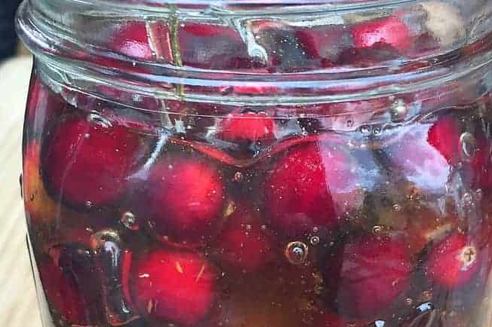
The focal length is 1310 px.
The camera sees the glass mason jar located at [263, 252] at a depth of 21.8 centimetres.
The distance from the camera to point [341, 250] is 21.9 centimetres.
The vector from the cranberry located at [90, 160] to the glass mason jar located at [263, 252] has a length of 3.4 centimetres.
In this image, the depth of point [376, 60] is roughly 21.6 centimetres.
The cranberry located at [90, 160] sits 22.4 centimetres from the camera.
